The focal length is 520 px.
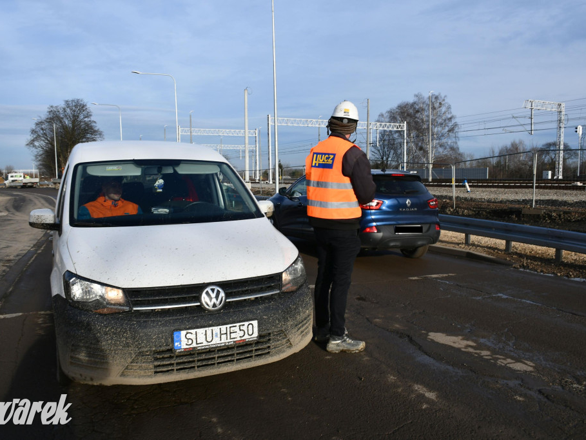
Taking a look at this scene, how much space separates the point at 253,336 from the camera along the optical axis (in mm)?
3344

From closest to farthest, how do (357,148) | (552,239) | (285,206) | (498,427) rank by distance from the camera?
1. (498,427)
2. (357,148)
3. (552,239)
4. (285,206)

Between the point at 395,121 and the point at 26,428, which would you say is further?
the point at 395,121

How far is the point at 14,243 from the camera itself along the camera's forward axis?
11.7 m

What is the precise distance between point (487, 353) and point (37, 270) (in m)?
7.13

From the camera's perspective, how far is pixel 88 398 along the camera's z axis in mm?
3525

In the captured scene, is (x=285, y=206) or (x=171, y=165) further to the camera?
(x=285, y=206)

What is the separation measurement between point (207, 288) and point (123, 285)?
1.66ft

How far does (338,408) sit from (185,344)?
106 cm

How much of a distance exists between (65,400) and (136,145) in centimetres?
253

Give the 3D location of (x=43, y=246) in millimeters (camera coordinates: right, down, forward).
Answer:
(-5443, 583, 11294)

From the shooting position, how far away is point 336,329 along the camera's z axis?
4.30 metres

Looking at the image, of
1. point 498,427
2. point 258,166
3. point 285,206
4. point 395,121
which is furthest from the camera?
point 395,121

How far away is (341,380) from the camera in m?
3.76

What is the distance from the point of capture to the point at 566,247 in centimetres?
792

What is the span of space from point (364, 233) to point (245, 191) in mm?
3640

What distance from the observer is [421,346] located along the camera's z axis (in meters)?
4.45

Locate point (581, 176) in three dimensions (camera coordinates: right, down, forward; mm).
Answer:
(23664, -3575, 42091)

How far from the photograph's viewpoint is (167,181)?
4.68 metres

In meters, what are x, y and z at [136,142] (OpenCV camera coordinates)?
(-1.62, -0.80, 5.33)

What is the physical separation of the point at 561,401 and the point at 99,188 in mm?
3875

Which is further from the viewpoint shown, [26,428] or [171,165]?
[171,165]

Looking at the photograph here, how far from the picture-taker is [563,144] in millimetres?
53984
